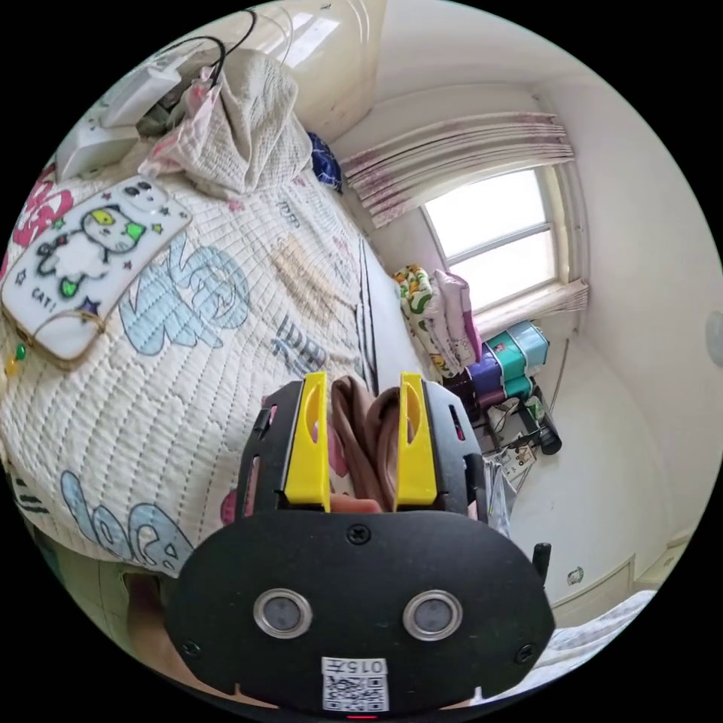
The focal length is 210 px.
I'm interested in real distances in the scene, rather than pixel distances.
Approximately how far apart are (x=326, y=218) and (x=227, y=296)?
76.0 cm

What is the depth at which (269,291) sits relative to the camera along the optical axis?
11.78 inches

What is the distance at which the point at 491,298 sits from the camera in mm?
2786

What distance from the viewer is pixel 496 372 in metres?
2.489

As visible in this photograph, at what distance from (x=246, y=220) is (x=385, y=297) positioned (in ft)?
3.263

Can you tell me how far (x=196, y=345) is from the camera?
0.149m

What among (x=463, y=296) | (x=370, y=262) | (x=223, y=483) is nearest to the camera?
(x=223, y=483)

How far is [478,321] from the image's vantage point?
2786 mm

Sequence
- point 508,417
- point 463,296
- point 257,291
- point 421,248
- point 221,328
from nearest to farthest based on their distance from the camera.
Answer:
point 221,328, point 257,291, point 463,296, point 421,248, point 508,417

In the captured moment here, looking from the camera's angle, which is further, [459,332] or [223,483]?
[459,332]

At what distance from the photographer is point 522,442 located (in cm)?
219.6

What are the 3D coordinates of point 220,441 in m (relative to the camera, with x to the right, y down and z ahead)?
(-0.110, 0.055, 0.132)

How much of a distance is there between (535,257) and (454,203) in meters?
1.567

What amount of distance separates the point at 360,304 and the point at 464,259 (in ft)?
8.072

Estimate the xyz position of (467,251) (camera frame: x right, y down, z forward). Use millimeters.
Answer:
(1341, -1532, 2340)

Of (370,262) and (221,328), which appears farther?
(370,262)

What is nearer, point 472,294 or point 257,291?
point 257,291

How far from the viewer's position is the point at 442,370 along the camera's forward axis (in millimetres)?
2249

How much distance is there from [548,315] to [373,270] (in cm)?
312.7

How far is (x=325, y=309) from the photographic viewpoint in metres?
0.479

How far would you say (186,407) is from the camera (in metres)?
0.117

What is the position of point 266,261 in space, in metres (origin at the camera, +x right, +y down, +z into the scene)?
(-0.171, -0.186, 0.318)

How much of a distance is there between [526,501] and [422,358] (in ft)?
8.380
